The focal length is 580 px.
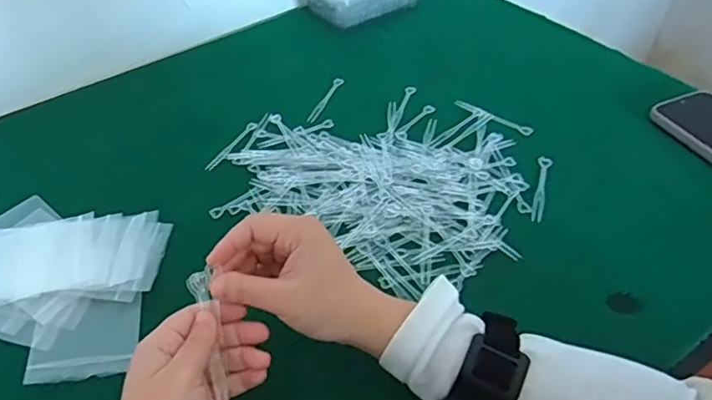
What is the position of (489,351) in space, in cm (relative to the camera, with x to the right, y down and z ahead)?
(8.0, 9.3, 37.5)

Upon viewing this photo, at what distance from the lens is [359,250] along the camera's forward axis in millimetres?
498

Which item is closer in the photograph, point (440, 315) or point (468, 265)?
point (440, 315)

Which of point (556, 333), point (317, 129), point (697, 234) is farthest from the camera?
point (317, 129)

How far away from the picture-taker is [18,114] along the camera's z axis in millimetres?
618

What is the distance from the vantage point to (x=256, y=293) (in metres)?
0.378

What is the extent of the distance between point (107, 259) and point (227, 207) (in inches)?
4.65

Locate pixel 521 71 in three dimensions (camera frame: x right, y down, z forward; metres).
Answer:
(0.197, -0.157, 0.723)

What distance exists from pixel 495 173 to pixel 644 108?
0.190 meters

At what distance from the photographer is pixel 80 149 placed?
638 mm

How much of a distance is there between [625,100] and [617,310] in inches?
10.71

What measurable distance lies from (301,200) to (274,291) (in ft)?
0.555

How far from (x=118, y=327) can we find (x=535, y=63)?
1.814 ft

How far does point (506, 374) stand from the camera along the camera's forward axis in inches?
14.62

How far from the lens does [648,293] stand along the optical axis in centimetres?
48.2

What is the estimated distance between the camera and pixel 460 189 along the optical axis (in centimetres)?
54.7

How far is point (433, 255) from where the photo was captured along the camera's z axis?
497mm

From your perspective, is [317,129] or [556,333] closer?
[556,333]

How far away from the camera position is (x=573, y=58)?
0.701 m

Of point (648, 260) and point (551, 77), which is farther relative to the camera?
point (551, 77)

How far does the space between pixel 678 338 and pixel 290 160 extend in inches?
13.68

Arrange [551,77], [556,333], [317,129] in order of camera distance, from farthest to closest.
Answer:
[551,77] → [317,129] → [556,333]

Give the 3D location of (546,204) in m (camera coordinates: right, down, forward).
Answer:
(0.168, 0.003, 0.545)
